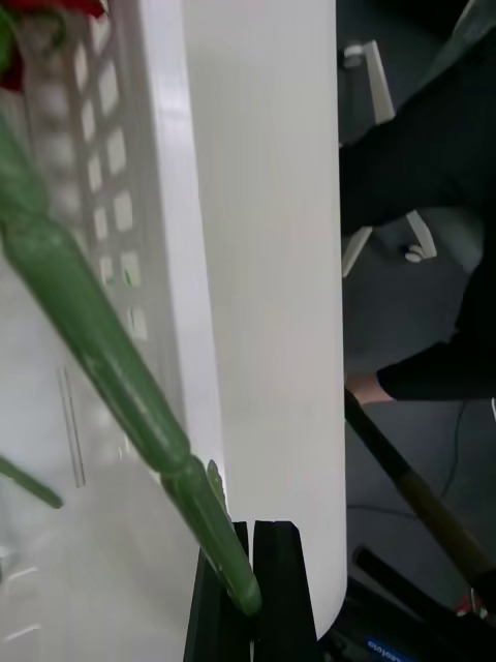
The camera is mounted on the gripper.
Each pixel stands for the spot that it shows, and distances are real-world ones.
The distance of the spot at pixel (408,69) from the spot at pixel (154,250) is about 156.1 centimeters.
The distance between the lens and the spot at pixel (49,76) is 20.3 centimeters.
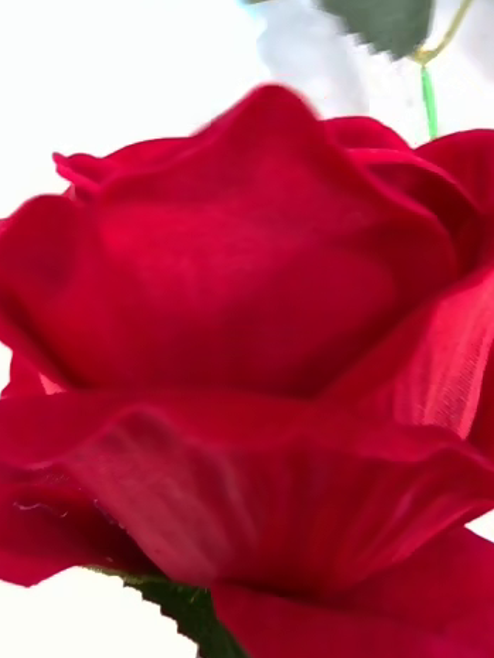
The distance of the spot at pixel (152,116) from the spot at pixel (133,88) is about 0.9 centimeters.
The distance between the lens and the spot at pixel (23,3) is 15.4 centimeters.
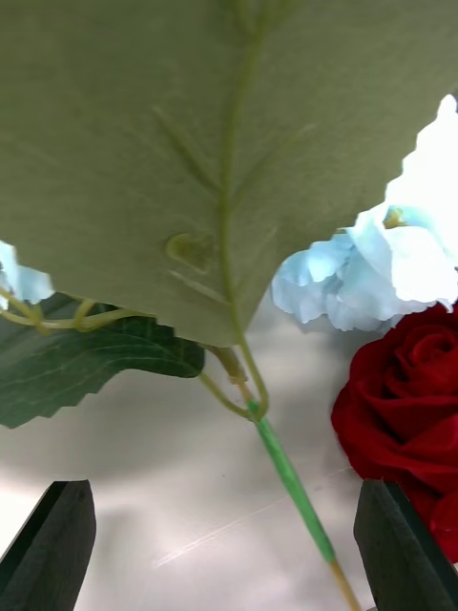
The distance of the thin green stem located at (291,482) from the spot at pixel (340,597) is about 4.1 centimeters.
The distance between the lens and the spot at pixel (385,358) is 13.7 centimeters.
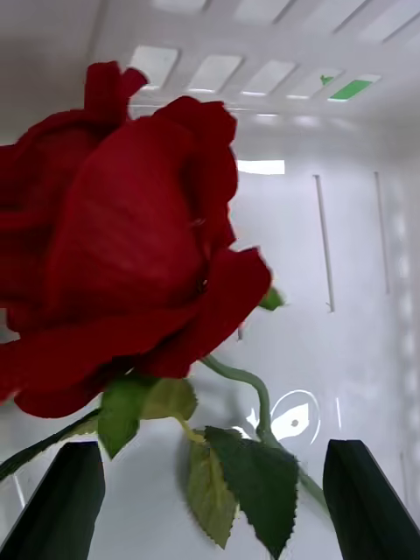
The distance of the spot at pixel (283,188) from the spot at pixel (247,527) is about 16.7 centimeters.
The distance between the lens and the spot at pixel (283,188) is 17.7 centimeters.
